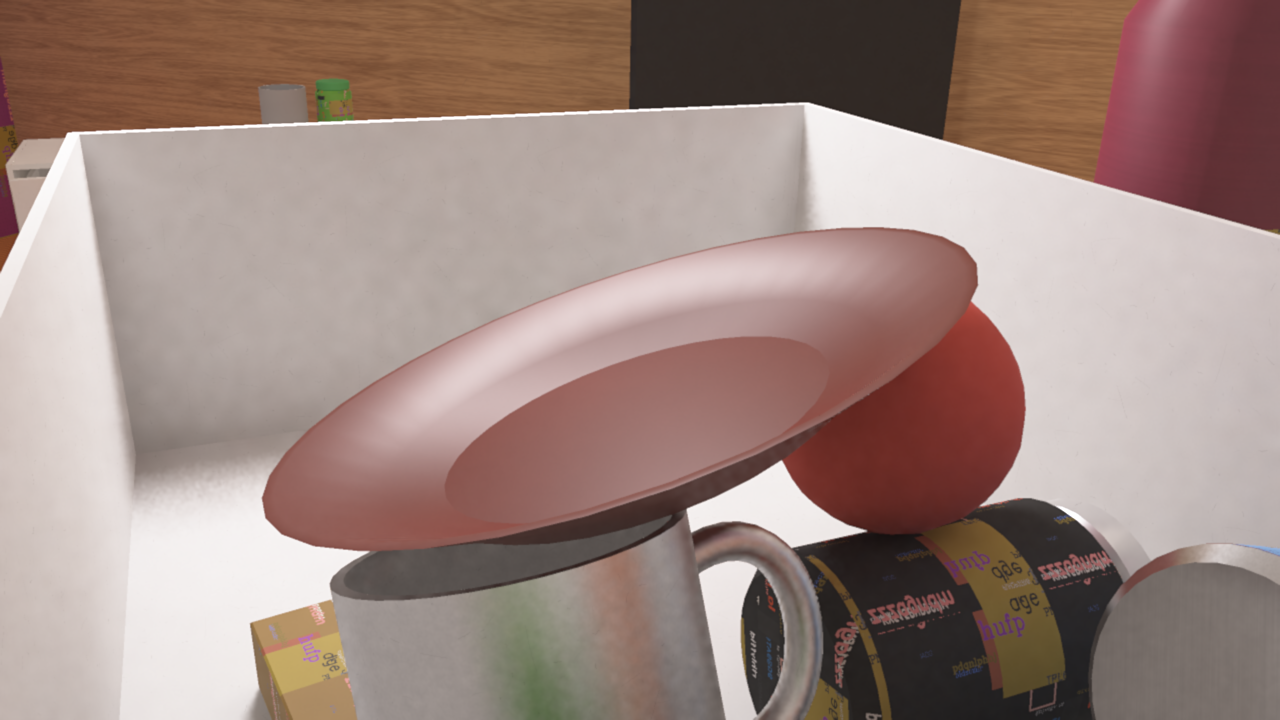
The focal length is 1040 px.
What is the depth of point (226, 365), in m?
0.549
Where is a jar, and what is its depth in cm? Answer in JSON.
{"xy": [954, 616], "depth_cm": 31.1}
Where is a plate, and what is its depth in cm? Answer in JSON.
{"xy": [622, 394], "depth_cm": 30.7}
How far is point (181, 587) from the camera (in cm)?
43.9
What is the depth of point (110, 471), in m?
0.433
